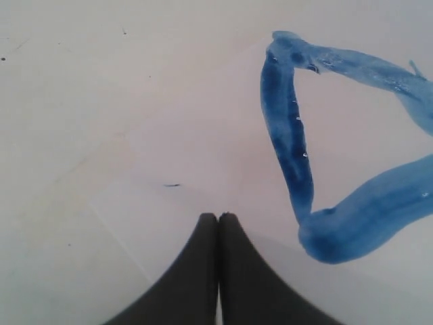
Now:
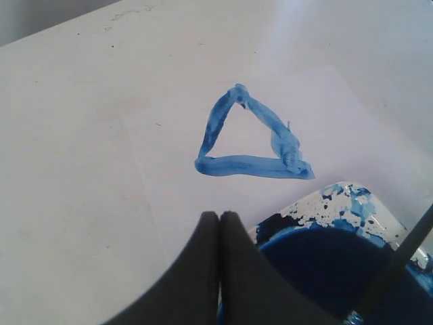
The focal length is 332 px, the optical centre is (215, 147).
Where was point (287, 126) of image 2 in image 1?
[416, 72]
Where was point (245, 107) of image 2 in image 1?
[319, 70]
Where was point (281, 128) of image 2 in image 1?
[409, 81]
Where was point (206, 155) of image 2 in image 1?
[313, 210]
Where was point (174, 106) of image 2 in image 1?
[185, 129]
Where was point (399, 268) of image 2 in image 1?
out of view
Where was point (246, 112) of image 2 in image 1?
[327, 77]
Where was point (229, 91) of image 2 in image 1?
[269, 53]
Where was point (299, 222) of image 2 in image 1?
out of view
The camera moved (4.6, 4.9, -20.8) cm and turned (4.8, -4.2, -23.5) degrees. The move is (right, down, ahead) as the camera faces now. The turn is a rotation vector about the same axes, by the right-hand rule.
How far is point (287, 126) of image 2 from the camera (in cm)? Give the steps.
Same point in image 1: (416, 72)
Lens distortion: small
Without the rotation = (416, 72) rotated by (-4.8, 4.2, 23.5) degrees = (458, 192)
Shift in x = 458 − 287 = 171 px
Pixels from centre = 458 − 215 = 243 px
Depth = (focal length × move right − pixels from centre × move ahead) / shift = (332 × 4.6 − 243 × (-20.8)) / 171 = (1527.2 − (-5054.4)) / 171 = 6581.6 / 171 = 38.5 cm
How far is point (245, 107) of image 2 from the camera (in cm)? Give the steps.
Same point in image 1: (319, 70)
Lens distortion: small
Without the rotation = (319, 70) rotated by (-4.8, 4.2, 23.5) degrees = (362, 150)
Shift in x = 362 − 245 = 117 px
Pixels from centre = 362 − 215 = 147 px
Depth = (focal length × move right − pixels from centre × move ahead) / shift = (332 × 4.6 − 147 × (-20.8)) / 117 = (1527.2 − (-3057.6)) / 117 = 4584.8 / 117 = 39.2 cm
